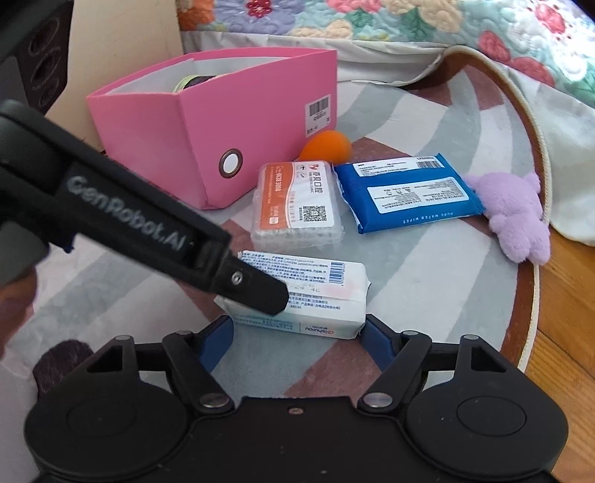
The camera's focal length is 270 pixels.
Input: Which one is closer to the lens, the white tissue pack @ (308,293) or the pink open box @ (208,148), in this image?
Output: white tissue pack
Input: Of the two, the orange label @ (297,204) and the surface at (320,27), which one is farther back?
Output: surface at (320,27)
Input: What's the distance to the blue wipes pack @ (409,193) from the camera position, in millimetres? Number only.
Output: 210
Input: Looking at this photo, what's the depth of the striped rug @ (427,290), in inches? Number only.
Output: 6.9
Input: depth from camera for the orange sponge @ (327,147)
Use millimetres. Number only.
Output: 243
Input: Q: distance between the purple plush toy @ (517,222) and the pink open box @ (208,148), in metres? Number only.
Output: 0.252
